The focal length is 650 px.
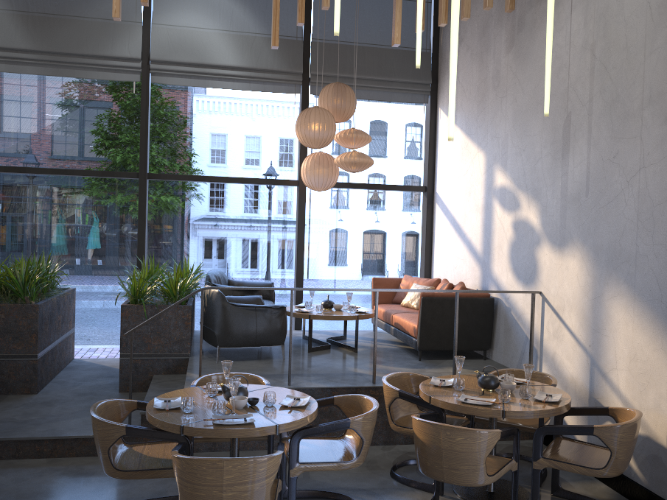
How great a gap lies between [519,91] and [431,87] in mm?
2585

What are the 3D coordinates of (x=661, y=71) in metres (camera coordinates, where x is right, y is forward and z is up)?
(2.30, 4.53, 1.26)

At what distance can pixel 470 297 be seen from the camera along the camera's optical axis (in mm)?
6954

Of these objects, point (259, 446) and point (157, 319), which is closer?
point (259, 446)

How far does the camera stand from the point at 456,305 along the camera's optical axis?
5.98 metres

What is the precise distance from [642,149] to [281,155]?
21888 millimetres

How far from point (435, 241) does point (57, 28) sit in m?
5.59

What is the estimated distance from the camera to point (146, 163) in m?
8.45

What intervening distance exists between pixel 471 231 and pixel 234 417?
15.3ft

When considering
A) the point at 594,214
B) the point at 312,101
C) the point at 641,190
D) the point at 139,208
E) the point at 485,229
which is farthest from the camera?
the point at 312,101

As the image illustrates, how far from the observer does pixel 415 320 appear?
286 inches

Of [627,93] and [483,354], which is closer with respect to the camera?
[627,93]

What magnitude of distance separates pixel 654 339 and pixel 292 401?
256 cm

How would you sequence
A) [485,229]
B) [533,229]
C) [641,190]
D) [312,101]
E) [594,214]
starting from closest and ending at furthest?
[641,190] < [594,214] < [533,229] < [485,229] < [312,101]

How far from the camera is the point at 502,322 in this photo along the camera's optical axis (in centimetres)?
693

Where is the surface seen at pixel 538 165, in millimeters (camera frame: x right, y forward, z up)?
(1972, 6239, 815)

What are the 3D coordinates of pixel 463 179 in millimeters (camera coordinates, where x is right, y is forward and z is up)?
(1625, 8097, 881)

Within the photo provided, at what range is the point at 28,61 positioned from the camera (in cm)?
816

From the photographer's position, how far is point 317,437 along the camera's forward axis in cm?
465

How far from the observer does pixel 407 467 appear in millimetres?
5290

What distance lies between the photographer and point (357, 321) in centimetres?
734

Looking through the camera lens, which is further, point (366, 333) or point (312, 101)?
point (312, 101)

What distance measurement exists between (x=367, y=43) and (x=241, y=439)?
610 cm
